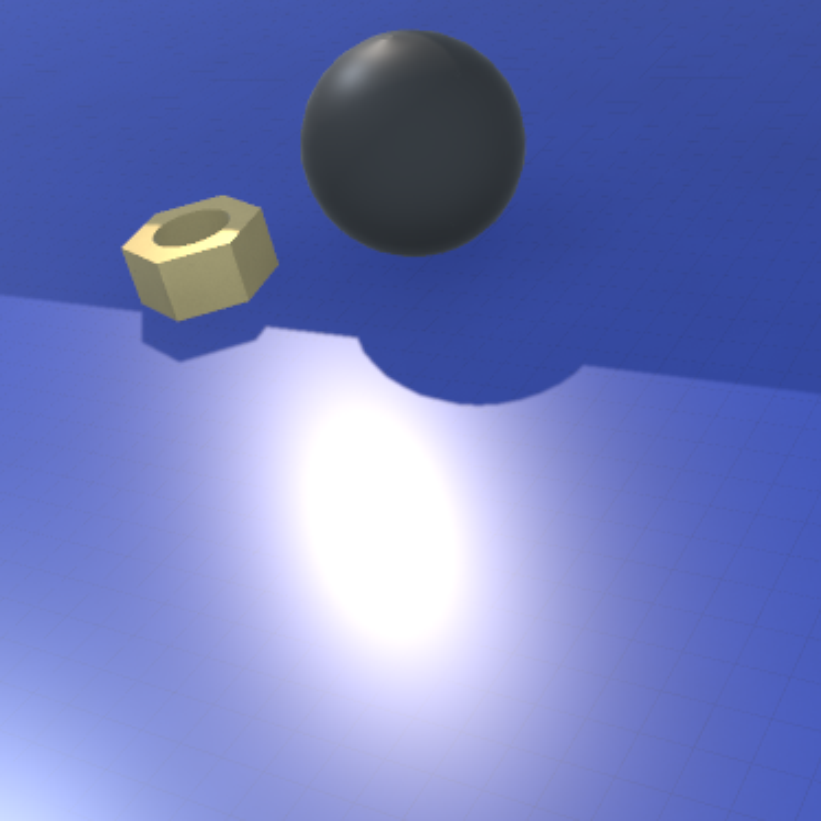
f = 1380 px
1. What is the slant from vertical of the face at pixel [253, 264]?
roughly 0 deg
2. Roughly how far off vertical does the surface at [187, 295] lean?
roughly 0 deg
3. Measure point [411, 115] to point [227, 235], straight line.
roughly 7.4 centimeters
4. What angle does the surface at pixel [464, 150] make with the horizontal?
roughly 78 deg
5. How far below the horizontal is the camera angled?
roughly 32 deg
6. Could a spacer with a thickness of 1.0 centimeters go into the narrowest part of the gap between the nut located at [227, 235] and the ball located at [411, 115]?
yep
